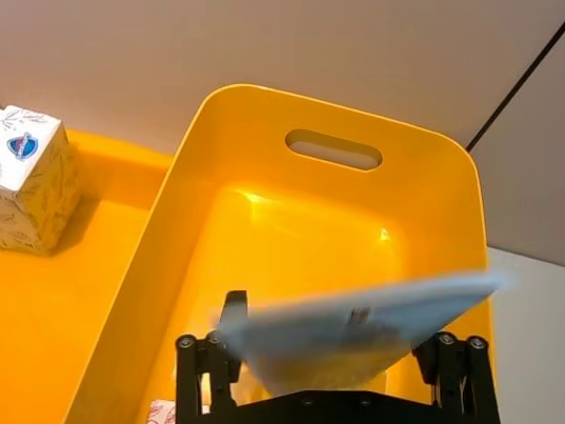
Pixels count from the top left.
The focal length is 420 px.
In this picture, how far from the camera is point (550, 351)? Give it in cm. 35.5
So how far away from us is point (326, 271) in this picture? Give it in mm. 364
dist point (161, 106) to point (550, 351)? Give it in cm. 40.1
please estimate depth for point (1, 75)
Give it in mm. 353
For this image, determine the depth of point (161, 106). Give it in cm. 34.4
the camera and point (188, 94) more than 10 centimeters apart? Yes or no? Yes
